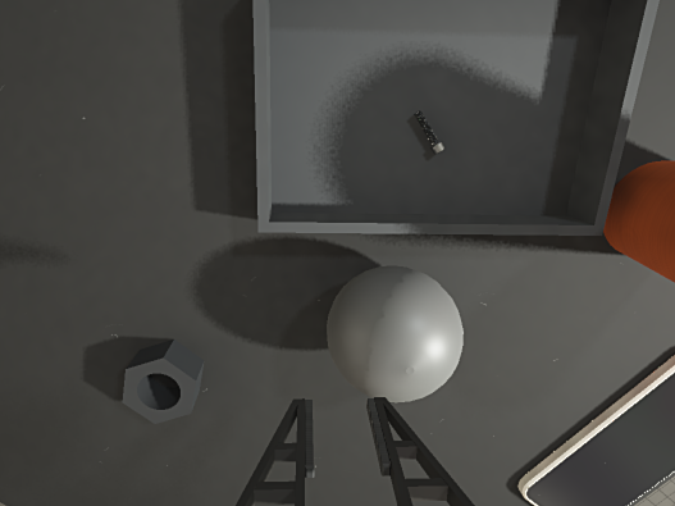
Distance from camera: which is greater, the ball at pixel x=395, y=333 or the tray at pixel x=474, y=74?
The tray

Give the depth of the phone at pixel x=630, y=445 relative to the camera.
10.8 inches

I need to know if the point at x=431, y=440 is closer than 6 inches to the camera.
No

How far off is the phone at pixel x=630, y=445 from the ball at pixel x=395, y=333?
8.5 inches

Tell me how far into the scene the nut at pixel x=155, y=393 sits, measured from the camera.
9.1 inches

